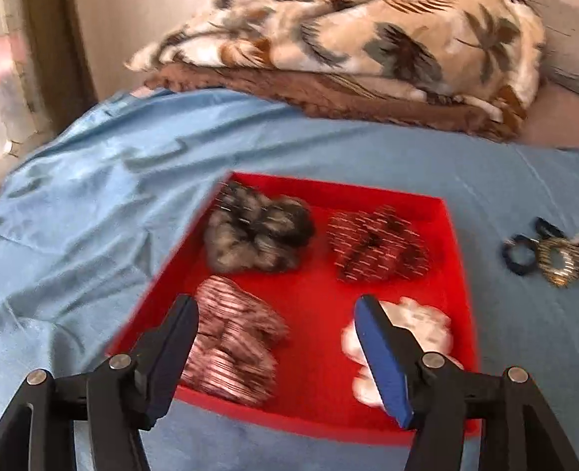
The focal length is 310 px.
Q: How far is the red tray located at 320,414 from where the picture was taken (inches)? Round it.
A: about 7 in
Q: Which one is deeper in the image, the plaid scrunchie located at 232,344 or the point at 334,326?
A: the point at 334,326
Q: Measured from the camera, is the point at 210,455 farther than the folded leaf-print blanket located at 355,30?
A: no
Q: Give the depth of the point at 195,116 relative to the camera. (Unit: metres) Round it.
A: about 0.54 m
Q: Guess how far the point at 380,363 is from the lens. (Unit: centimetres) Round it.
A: about 8 cm
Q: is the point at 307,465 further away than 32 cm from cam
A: no
